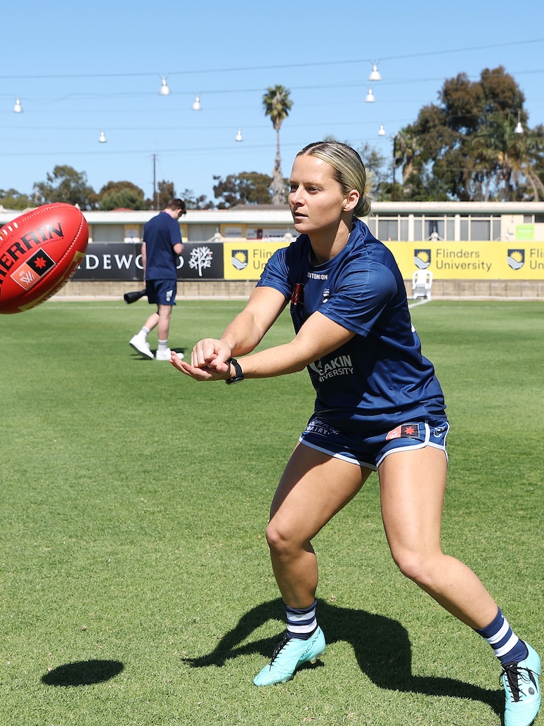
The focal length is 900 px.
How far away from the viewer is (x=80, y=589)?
4498mm

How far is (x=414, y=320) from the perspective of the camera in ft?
69.9

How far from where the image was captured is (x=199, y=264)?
3160 centimetres

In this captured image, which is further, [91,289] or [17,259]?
[91,289]

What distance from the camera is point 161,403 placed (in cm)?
988

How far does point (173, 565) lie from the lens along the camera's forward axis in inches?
190

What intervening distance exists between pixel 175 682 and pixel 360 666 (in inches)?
30.6

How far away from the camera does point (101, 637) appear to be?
3931mm

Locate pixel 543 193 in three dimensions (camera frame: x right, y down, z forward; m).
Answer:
(20.69, -12.93, 68.72)

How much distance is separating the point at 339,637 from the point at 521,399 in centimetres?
674

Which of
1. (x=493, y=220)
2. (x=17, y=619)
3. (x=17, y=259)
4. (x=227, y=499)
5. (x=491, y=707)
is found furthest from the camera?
(x=493, y=220)

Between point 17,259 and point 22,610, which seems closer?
point 22,610

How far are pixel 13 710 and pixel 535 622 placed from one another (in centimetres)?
230

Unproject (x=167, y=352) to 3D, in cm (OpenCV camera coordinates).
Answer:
(-160, -17, 1379)

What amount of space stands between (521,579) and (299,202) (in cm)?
244

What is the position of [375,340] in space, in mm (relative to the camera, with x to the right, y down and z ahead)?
(392, -86, 3400)

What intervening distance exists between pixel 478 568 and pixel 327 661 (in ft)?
4.25

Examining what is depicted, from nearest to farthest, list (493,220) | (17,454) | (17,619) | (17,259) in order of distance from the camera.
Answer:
(17,619) < (17,259) < (17,454) < (493,220)

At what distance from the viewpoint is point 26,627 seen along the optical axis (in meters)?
4.04

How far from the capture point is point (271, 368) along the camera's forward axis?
10.00 feet

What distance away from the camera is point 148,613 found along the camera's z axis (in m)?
4.19

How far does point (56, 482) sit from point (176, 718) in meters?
3.48
